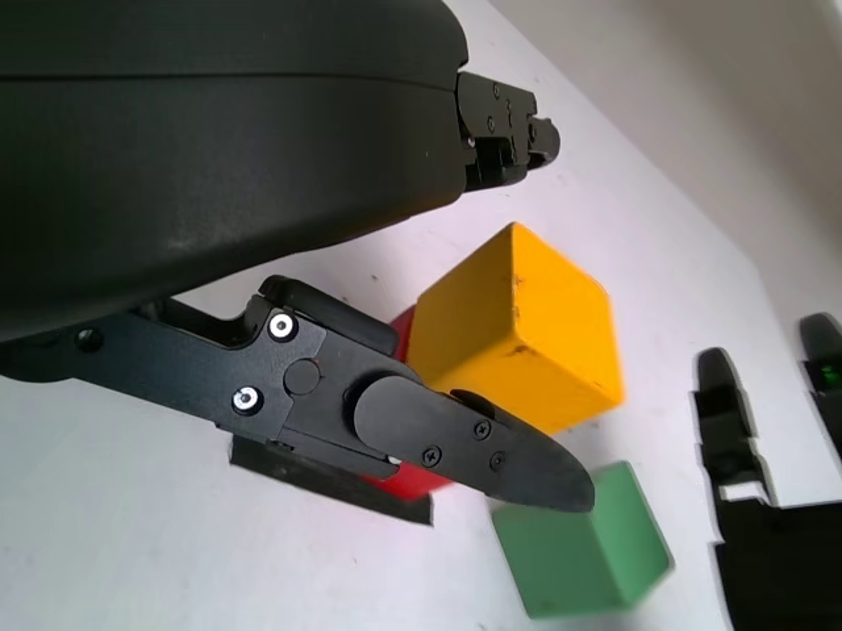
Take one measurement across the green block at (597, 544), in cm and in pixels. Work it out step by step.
Actual size ≈ 6.4 cm
Opposite edges: (514, 578), (655, 522)
Size in the image = √((655 − 514)² + (578 − 522)²) = 152 px
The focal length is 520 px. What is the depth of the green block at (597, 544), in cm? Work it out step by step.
Depth = focal length × actual size / size in the image = 520 × 6.4 / 152 = 21.9 cm
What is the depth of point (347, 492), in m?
0.181
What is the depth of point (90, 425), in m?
0.138
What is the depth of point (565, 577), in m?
0.205
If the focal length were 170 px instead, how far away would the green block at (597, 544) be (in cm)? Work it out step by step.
Depth = focal length × actual size / size in the image = 170 × 6.4 / 152 = 7.2 cm
